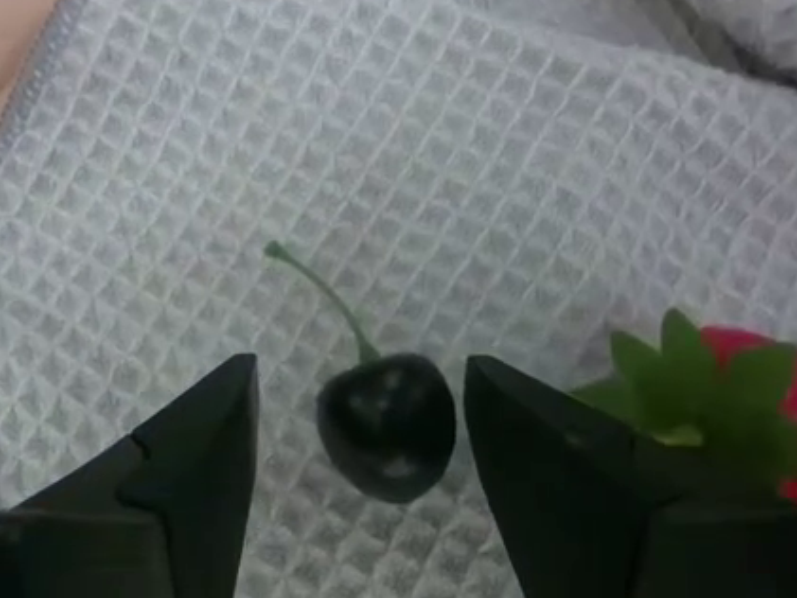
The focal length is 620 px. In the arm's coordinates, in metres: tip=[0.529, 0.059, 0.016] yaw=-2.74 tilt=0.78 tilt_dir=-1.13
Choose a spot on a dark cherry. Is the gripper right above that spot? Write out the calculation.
Dark cherry: pixel (387, 424)
Going straight down, the gripper lands at: (377, 379)
Offset right in the picture ~ 0.001 m
Offset up in the picture ~ -0.008 m
Picture right, in the arm's axes = (cos(yaw), sin(yaw)) = (cos(-2.74), sin(-2.74)) = (-0.920, -0.391)
Picture up, in the arm's axes = (-sin(yaw), cos(yaw)) = (0.391, -0.920)
Move = offset right * picture right + offset up * picture up = 0.001 * (-0.920, -0.391) + (-0.008) * (0.391, -0.920) = (-0.004, 0.007) m
Target = tip + move = (0.529, 0.059) + (-0.004, 0.007) = (0.525, 0.066) m
Length of the move = sqrt((-0.004)**2 + 0.007**2) = 0.008 m
Lined up (within 0.02 m)? 0.008 < 0.02, so yes
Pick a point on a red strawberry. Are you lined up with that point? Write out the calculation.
Red strawberry: pixel (748, 409)
Going straight down, the gripper lands at: (377, 379)
Offset right in the picture ~ 0.056 m
Offset up in the picture ~ -0.009 m
Picture right, in the arm's axes = (cos(yaw), sin(yaw)) = (cos(-2.74), sin(-2.74)) = (-0.920, -0.391)
Picture up, in the arm's axes = (-sin(yaw), cos(yaw)) = (0.391, -0.920)
Move = offset right * picture right + offset up * picture up = 0.056 * (-0.920, -0.391) + (-0.009) * (0.391, -0.920) = (-0.055, -0.014) m
Target = tip + move = (0.529, 0.059) + (-0.055, -0.014) = (0.474, 0.045) m
Length of the move = sqrt((-0.055)**2 + (-0.014)**2) = 0.057 m
Lined up (within 0.02 m)? 0.057 >= 0.02, so no
